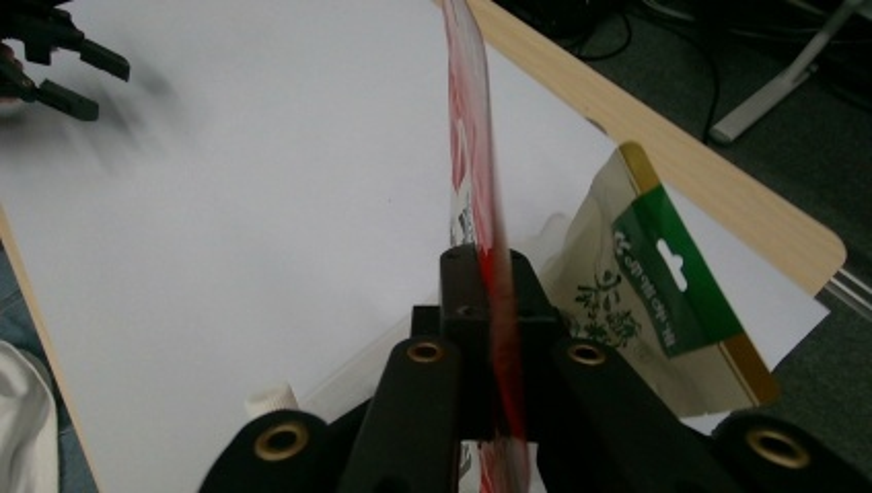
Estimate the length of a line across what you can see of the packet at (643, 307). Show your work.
True size ≈ 12.5 cm
Edge pixels: (584, 202), (702, 411)
Size in pixels = sqrt((702 - 584)^2 + (411 - 202)^2) = 240 px
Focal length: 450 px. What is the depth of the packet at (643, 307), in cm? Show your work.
Depth = focal length * true size / size in pixels = 450 * 12.5 / 240 = 23.4 cm
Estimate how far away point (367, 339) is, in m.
0.345
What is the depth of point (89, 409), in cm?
32.5
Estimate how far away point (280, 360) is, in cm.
33.8
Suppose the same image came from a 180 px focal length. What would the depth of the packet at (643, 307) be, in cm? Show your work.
Depth = focal length * true size / size in pixels = 180 * 12.5 / 240 = 9.4 cm
